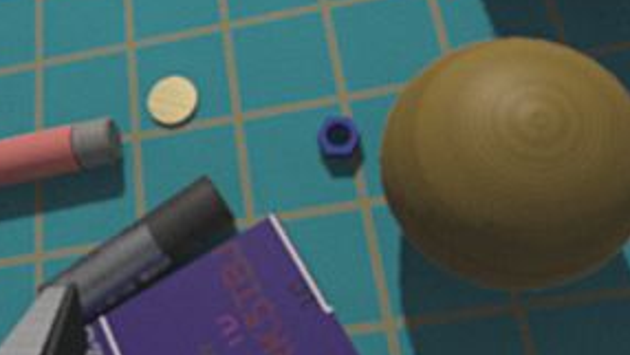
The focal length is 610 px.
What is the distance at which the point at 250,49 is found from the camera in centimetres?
22.4

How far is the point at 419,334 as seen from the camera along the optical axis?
0.637 feet

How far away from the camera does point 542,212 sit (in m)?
0.141

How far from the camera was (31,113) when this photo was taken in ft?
0.732

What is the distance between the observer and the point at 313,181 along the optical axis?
0.209 metres

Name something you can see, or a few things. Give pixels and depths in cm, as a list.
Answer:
- ball (516,164): 13.9 cm
- nut (329,128): 20.9 cm
- coin (172,100): 21.8 cm
- battery (146,248): 18.8 cm
